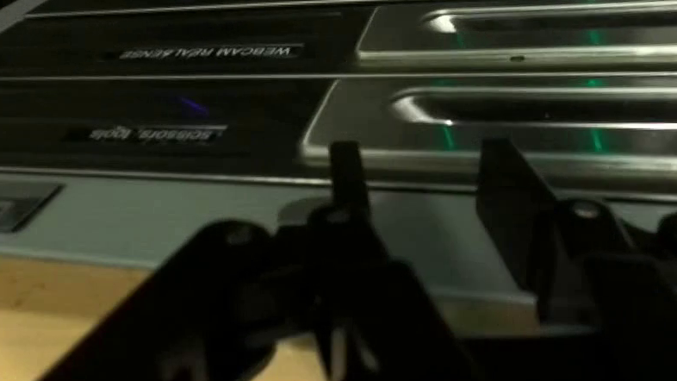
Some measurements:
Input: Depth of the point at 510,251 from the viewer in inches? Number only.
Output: 5.2
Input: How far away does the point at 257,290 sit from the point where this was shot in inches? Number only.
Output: 4.2
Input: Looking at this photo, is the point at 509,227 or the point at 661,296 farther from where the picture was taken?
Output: point at 509,227
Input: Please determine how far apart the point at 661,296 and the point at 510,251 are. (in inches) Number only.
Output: 1.7
